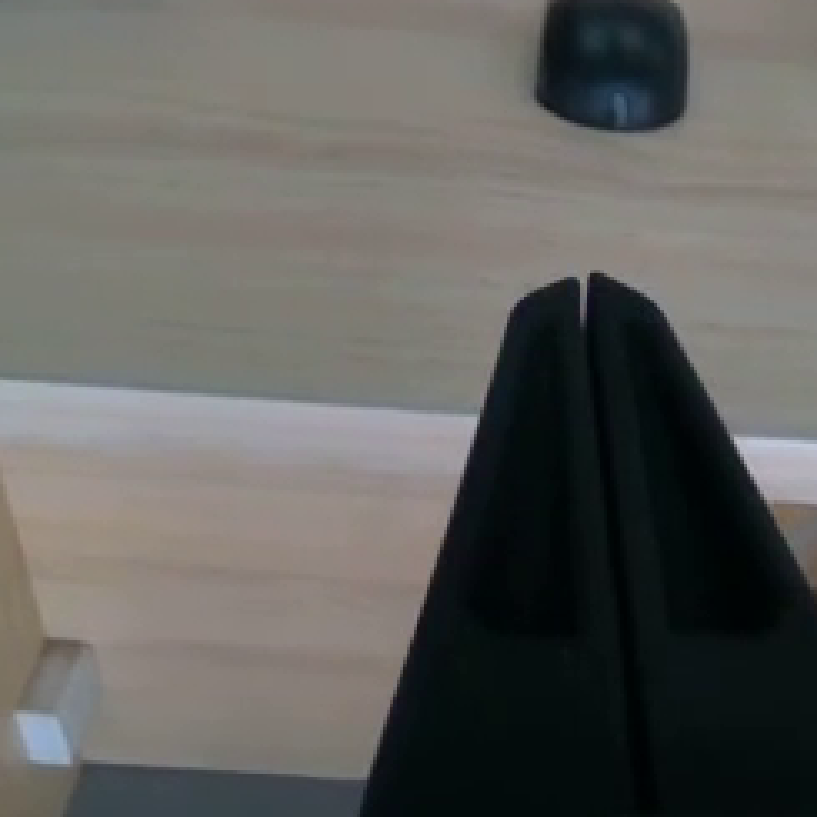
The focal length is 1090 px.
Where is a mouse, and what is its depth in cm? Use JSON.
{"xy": [615, 65], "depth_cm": 36.0}
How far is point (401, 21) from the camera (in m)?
0.429
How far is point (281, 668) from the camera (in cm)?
107.1
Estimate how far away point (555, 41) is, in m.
0.367
